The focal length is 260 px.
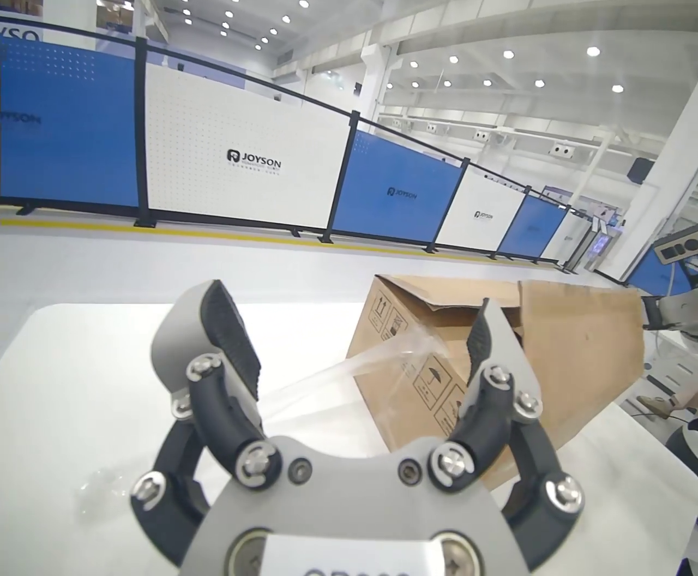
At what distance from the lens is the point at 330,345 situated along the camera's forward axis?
44.9 cm

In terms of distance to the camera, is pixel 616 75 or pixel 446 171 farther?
pixel 616 75

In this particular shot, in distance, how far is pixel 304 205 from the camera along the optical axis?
241.0 centimetres

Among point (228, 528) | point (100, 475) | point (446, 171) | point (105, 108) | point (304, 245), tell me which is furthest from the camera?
point (446, 171)

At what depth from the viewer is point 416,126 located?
6.639m

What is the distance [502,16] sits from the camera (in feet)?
14.766

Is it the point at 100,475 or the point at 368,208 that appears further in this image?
the point at 368,208

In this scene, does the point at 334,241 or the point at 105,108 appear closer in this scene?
the point at 105,108

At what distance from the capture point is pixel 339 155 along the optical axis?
2274 mm

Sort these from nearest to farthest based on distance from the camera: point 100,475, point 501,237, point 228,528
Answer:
1. point 228,528
2. point 100,475
3. point 501,237

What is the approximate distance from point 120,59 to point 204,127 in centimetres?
55.2

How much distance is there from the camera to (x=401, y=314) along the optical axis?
29.8cm

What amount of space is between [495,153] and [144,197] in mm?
7397

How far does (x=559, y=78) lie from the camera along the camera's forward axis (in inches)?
212.75

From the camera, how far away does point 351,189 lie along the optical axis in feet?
8.249

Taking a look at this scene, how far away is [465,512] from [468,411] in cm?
2.9

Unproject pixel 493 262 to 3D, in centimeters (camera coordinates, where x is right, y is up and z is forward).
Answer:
(209.9, 38.8, 397.2)

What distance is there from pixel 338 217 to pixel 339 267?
0.645 m

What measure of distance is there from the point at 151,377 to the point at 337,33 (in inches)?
340.36

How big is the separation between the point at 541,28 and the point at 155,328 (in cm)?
780.3

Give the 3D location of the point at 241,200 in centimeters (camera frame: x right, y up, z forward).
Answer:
(-95.4, 73.2, 214.4)

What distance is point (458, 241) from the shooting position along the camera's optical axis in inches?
142.80

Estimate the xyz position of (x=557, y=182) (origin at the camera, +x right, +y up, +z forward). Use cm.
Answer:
(468.9, 247.1, 586.8)
